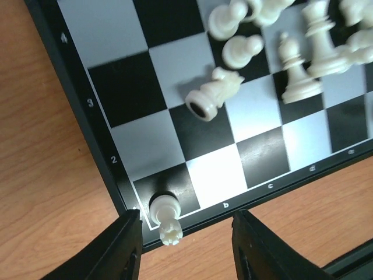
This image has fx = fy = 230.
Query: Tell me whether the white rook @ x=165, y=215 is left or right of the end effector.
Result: left
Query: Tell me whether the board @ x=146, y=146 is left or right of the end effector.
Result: left
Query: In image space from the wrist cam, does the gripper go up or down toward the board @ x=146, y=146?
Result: up
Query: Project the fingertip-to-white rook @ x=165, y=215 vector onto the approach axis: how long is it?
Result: 2 centimetres
